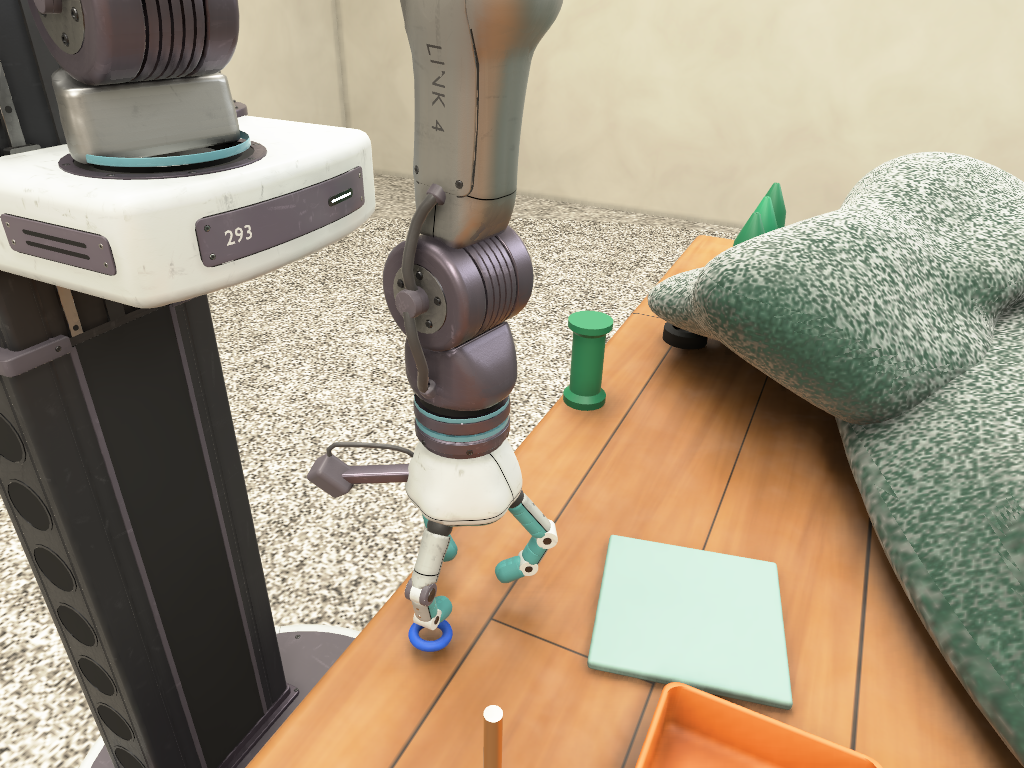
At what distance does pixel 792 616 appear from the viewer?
52.1 centimetres

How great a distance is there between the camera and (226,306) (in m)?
2.877

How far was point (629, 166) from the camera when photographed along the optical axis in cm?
403.4

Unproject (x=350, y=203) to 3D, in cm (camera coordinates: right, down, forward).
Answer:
(-13.9, -15.5, 61.8)

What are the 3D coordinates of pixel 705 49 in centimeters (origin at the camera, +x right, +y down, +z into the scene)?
(96.9, -167.5, 360.7)

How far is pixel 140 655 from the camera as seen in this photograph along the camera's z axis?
2.573 feet

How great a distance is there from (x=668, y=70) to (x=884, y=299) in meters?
3.489

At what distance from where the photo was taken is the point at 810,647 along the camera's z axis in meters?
0.497

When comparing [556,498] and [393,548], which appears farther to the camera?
[393,548]

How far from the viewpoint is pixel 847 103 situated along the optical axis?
344.1 centimetres

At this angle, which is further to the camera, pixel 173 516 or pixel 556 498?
pixel 173 516

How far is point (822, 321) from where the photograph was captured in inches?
23.79

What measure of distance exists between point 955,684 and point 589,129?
154.48 inches

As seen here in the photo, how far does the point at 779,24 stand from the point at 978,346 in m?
3.340

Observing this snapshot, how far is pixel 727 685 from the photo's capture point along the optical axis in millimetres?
460

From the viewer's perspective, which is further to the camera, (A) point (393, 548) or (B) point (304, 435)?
(B) point (304, 435)

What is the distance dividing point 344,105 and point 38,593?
12.662 ft

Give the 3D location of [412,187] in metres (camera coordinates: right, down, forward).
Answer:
(-0.624, -1.232, 4.516)

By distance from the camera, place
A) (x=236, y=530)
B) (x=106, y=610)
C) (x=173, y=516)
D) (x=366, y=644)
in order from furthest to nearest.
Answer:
(x=236, y=530)
(x=173, y=516)
(x=106, y=610)
(x=366, y=644)

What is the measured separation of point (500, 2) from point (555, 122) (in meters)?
4.047

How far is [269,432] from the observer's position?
210.4cm

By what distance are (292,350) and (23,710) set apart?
4.735ft

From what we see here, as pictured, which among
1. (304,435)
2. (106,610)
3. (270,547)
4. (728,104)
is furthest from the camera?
(728,104)
